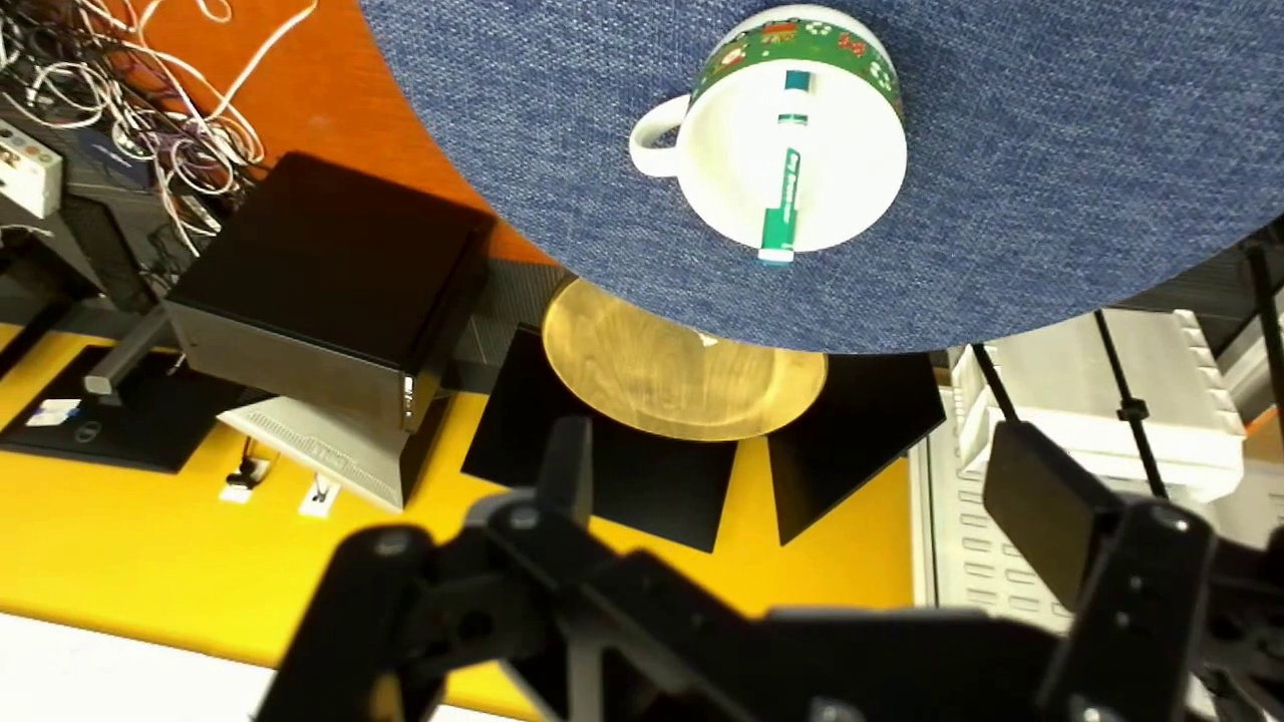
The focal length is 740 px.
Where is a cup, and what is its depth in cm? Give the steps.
Pixel: (809, 38)
Opposite edges: (705, 221), (884, 47)
Span in pixels = sqrt((884 - 705)**2 + (221 - 47)**2) = 250 px
Actual span ~ 12.8 cm
Distance from the camera = focal length * actual span / span in pixels = 740 * 12.8 / 250 = 37.9 cm
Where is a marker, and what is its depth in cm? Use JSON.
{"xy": [790, 121], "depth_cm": 38.0}
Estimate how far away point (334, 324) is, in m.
1.282
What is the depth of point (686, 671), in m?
0.078
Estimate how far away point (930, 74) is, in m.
0.428
